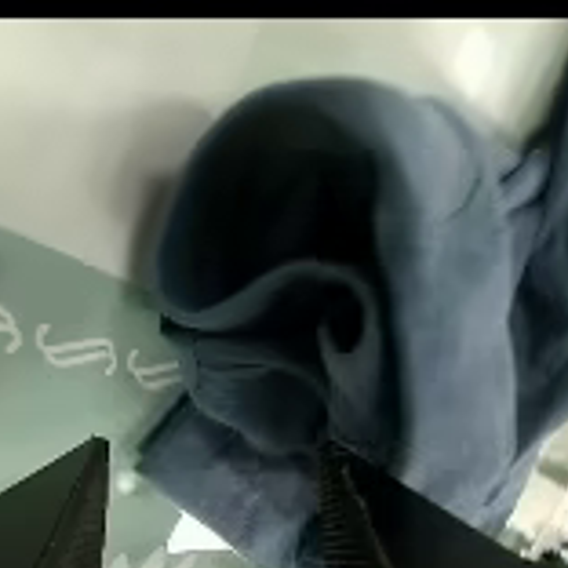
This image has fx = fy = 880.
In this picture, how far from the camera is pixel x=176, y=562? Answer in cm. 27.5 cm.
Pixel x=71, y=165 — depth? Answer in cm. 17.1 cm.
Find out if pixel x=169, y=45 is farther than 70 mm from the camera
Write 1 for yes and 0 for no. 1
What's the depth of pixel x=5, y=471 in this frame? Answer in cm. 19.1 cm.
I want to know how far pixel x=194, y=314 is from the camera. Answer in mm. 204 mm.
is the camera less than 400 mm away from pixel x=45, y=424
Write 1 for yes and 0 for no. 1
